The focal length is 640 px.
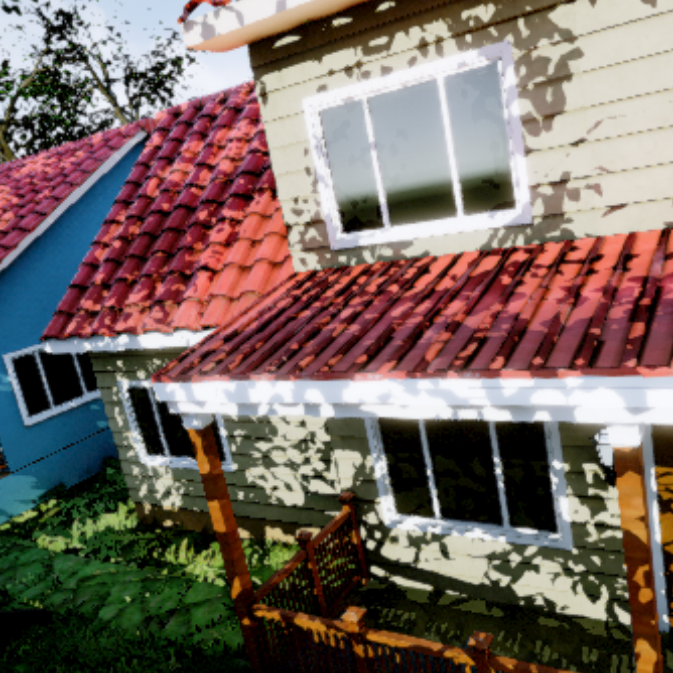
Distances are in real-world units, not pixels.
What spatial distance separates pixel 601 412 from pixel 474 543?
3.48 metres

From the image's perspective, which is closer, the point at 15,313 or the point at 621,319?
the point at 621,319

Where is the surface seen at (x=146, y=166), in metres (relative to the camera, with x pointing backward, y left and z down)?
(-11.30, 3.18, -2.89)

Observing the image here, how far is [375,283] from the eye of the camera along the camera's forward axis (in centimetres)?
554

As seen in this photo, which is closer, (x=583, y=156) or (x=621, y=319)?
(x=621, y=319)

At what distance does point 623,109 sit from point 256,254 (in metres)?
4.80

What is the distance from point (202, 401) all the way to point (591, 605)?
4.02m

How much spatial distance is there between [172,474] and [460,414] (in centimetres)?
734

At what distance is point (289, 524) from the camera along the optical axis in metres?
9.06

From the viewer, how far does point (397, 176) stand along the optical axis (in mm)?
5752

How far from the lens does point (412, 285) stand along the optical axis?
5196 millimetres

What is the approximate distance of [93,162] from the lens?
13.9m

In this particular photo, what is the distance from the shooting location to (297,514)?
8.89 metres

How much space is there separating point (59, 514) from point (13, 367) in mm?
2888

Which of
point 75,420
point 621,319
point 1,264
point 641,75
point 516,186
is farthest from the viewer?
point 75,420

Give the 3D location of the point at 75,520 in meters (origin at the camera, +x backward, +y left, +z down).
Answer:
(-11.35, 4.38, 3.15)

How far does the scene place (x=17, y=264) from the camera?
12.7m

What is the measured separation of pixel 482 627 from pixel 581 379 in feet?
12.5

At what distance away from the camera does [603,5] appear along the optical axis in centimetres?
445

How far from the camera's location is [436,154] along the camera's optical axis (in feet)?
18.0

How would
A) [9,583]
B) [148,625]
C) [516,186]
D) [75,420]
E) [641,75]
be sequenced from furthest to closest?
[75,420]
[9,583]
[148,625]
[516,186]
[641,75]

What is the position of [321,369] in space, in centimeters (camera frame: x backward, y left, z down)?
(-421, 8, 22)

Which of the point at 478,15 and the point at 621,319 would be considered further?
the point at 478,15
